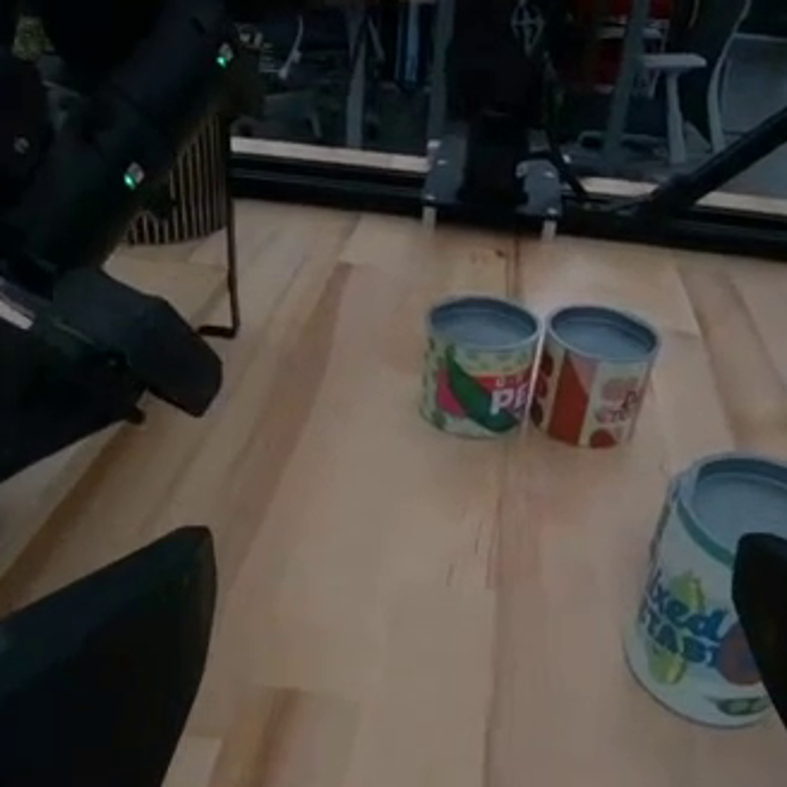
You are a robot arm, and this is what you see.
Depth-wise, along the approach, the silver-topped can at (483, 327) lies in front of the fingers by 13.3 inches.
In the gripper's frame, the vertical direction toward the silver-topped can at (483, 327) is down.
